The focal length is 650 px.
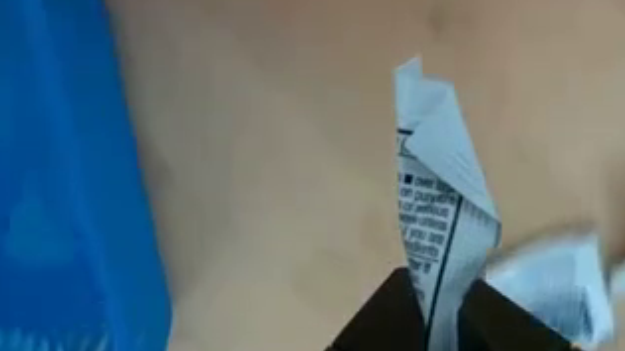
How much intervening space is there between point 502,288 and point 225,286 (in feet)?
0.323

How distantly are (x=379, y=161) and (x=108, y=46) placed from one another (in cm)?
9.0

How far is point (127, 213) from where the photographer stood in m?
0.197

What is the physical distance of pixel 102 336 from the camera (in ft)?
0.786

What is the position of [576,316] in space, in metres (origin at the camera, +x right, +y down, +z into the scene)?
(0.093, 0.050, 0.220)

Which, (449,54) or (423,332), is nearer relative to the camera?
(423,332)

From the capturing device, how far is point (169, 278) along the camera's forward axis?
0.777ft

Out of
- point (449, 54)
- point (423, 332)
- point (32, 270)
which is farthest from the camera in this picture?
point (32, 270)

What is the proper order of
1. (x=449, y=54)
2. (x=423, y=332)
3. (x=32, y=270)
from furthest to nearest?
(x=32, y=270), (x=449, y=54), (x=423, y=332)

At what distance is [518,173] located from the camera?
0.666 feet

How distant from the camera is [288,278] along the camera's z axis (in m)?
0.230

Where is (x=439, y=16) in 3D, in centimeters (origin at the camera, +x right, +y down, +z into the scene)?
(3.7, -4.7, 18.7)

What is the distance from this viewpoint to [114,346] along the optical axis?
0.582 feet

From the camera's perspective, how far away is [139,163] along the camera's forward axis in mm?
217

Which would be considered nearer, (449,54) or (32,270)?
(449,54)

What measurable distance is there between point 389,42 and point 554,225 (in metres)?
0.082

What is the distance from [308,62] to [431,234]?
0.368 ft

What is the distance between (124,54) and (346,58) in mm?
69

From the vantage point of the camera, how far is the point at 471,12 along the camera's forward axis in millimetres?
185

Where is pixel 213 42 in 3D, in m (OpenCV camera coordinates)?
(-0.030, -0.041, 0.200)

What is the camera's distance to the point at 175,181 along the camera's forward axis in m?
0.220

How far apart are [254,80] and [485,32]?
7.1 cm
